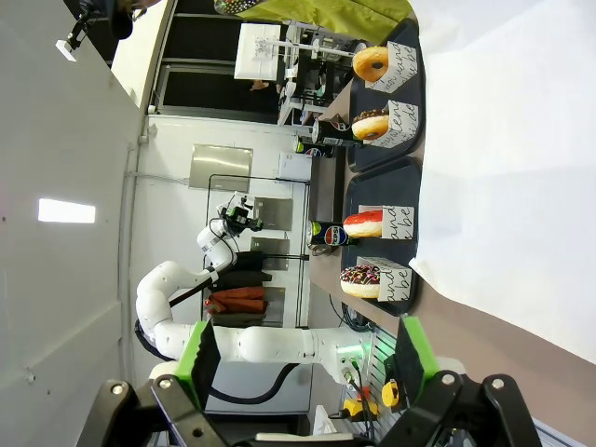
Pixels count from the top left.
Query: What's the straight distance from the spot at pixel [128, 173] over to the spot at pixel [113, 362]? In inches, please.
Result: ~87.9 in
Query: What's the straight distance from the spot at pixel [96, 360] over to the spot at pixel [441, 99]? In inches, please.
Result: ~143.7 in
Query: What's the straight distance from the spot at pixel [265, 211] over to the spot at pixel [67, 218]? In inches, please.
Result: ~93.3 in
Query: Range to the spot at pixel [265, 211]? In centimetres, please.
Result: ~416.4 cm
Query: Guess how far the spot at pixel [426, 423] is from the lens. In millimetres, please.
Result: ~78 mm
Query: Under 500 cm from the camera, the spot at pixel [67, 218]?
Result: yes
